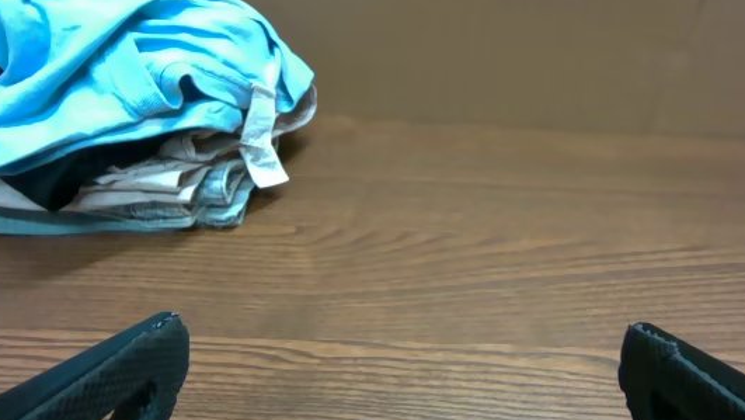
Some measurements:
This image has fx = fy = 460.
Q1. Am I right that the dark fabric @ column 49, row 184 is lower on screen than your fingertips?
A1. No.

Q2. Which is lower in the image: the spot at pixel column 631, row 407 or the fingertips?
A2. The spot at pixel column 631, row 407.

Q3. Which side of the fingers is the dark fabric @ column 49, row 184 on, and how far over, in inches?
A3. Left 9 in.

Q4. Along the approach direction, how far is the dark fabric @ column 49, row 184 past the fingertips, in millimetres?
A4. 186 mm.

